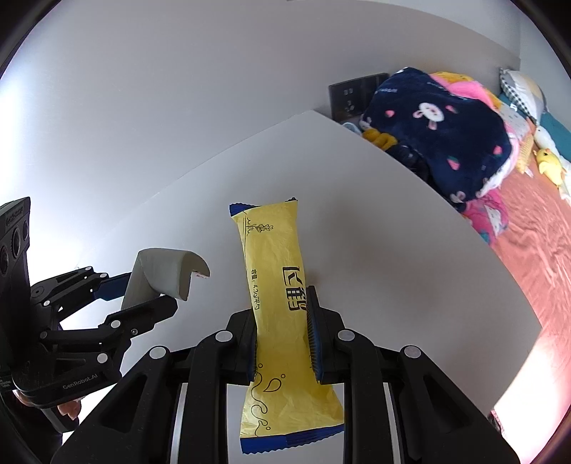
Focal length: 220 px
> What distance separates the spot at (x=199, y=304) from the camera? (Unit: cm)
19.9 cm
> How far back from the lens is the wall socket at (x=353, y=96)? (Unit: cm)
34.6 cm
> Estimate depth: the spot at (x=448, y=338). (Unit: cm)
13.3 cm
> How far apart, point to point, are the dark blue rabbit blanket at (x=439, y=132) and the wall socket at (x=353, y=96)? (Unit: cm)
18.4 cm
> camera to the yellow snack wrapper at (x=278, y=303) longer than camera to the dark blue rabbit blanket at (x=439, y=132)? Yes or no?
No
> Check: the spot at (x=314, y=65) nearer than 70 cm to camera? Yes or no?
Yes
